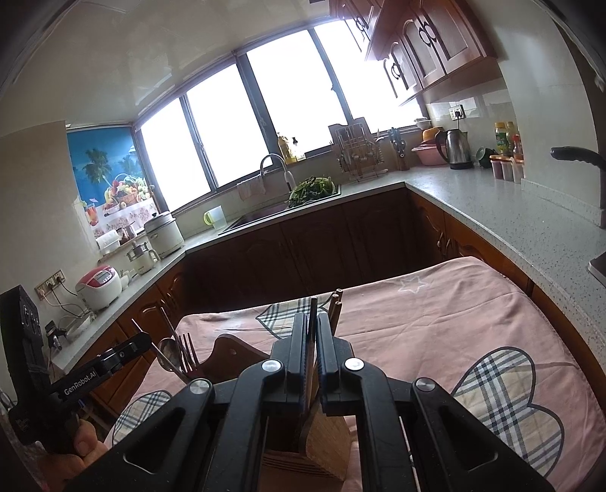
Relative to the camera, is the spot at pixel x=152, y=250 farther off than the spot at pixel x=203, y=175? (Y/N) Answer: N
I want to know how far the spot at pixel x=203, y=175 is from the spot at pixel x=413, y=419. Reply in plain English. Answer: ~7.7 ft
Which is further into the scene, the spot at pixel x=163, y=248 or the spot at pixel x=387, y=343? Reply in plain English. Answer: It's the spot at pixel x=163, y=248.
